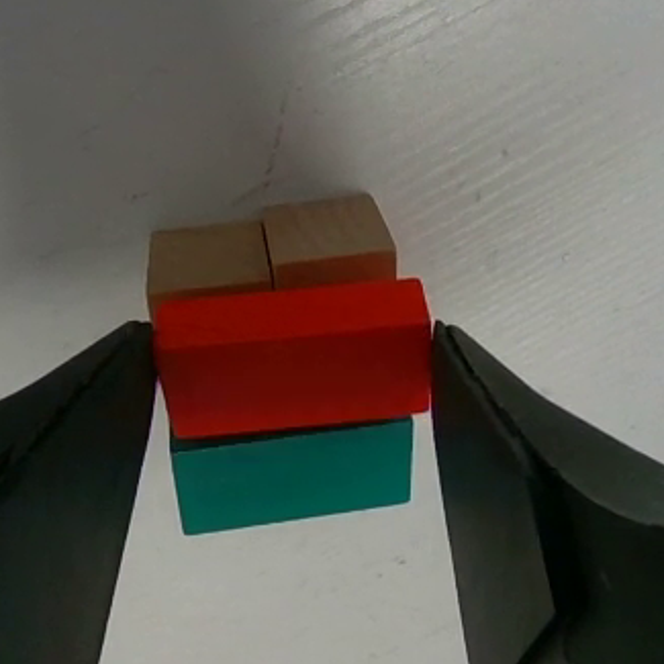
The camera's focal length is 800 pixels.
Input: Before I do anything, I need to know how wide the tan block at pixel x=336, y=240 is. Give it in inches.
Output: I'd put it at 1.0 in.
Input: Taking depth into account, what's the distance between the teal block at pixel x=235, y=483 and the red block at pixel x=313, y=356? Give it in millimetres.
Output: I'd say 37 mm.
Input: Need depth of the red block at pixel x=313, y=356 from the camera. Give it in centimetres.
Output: The depth is 14.7 cm.
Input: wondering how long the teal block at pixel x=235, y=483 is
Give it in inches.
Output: Roughly 1.9 in.
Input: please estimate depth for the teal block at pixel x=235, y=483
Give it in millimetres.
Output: Estimated at 163 mm.
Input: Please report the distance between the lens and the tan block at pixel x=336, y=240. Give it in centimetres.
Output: The camera is 16.1 cm from the tan block at pixel x=336, y=240.
